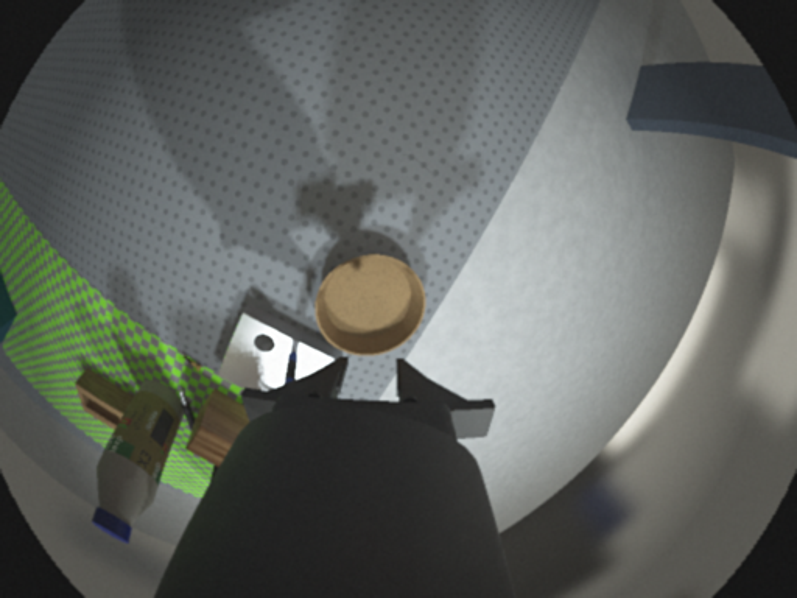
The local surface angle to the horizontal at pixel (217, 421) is 90°.
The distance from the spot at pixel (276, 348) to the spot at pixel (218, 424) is 83 mm.
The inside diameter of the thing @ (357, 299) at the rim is 67 mm.
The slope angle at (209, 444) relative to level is 1°.
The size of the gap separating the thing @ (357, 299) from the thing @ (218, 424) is 108 mm.
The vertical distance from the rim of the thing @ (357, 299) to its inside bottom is 15 mm.
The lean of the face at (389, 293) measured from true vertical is 90°.
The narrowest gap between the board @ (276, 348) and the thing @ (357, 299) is 10 mm.
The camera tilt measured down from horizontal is 62°.
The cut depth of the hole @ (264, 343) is 13 mm.
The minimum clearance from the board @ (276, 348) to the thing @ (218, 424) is 28 mm.
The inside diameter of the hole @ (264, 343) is 15 mm.
